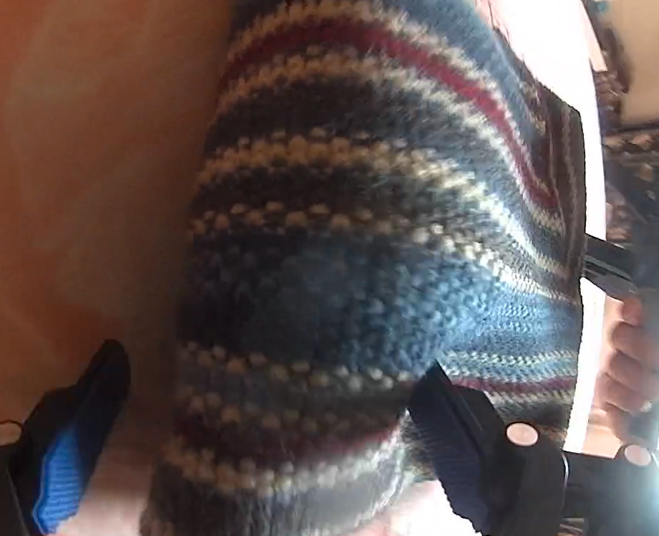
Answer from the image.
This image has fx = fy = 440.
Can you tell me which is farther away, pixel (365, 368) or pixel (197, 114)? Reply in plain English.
Pixel (197, 114) lies farther out.
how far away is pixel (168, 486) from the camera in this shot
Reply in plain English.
It's roughly 0.084 metres from the lens.
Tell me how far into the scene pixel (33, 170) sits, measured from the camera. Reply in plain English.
0.094 metres or so.
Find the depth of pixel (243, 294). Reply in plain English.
Roughly 0.085 metres from the viewpoint.
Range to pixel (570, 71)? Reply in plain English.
Estimated at 0.639 metres.
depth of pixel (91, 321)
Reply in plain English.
0.107 metres.
